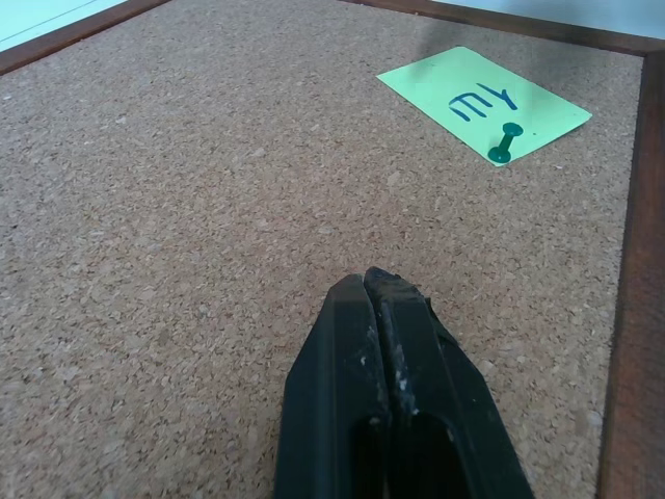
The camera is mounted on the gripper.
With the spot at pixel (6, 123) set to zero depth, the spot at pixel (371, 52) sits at 3.5 centimeters.
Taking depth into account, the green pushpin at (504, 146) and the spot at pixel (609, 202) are 3.9 centimeters apart.
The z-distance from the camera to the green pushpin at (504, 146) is 14.7 centimeters.
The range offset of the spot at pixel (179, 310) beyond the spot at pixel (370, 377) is 4.1 centimeters.
